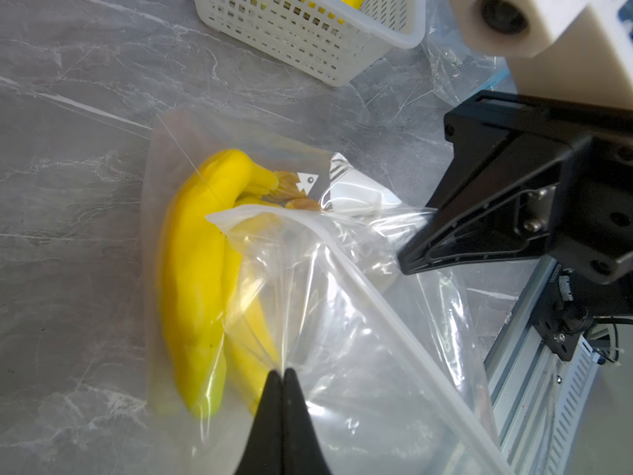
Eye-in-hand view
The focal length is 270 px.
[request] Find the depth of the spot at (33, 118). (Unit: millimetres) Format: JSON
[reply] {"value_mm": 196}
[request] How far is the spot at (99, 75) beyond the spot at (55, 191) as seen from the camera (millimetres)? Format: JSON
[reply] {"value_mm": 37}
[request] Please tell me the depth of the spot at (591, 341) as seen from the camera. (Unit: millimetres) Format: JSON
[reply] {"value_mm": 455}
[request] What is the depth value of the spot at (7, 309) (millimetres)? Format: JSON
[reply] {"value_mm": 163}
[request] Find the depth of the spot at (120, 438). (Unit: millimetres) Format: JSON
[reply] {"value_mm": 176}
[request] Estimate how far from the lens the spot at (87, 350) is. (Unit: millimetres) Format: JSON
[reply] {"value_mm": 178}
